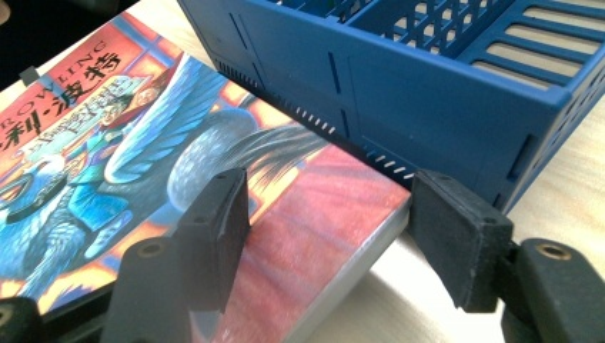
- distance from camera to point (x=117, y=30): 21.7 centimetres
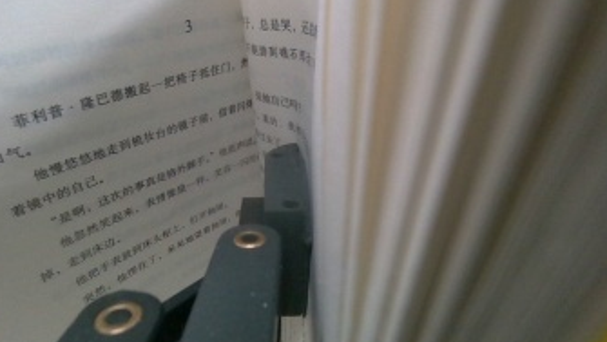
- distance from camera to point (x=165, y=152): 13.8 centimetres
